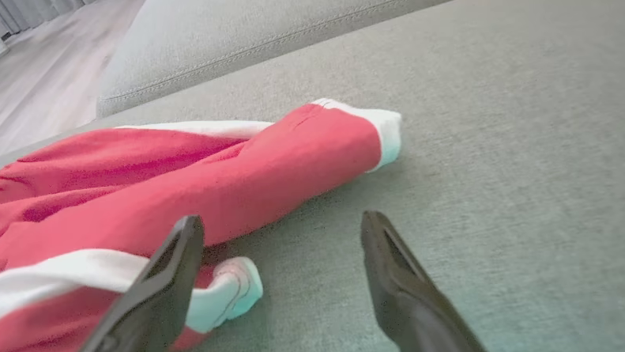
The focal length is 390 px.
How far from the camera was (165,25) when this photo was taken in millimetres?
589

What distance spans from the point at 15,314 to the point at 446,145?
18.5 cm

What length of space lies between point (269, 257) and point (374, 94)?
12.8cm

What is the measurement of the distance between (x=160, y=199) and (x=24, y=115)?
1.913m

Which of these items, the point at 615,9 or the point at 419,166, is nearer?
the point at 419,166

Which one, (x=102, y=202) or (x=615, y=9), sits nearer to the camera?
(x=102, y=202)

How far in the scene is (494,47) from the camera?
0.258 m

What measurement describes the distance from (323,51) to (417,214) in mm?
201

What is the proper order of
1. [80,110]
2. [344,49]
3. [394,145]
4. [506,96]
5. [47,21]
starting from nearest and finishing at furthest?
[394,145] < [506,96] < [344,49] < [80,110] < [47,21]

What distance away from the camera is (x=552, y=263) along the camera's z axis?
14.1 cm

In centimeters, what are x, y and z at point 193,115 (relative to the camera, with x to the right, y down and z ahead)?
(-9.0, -4.6, 29.3)

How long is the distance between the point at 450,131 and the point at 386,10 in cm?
34.9

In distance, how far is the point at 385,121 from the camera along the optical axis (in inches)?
6.74

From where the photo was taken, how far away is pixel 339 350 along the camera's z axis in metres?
0.134

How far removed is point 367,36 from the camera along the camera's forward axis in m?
0.329

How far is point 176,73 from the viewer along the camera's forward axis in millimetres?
513

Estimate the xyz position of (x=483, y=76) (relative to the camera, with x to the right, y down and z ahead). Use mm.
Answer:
(96, -56, 233)

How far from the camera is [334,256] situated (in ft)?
0.532

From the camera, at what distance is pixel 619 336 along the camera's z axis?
0.121m

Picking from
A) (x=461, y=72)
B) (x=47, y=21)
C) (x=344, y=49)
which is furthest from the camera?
(x=47, y=21)

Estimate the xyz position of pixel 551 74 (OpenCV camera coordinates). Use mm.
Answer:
(126, -53, 219)

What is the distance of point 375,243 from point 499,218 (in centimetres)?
8.4

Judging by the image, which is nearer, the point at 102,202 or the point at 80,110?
the point at 102,202
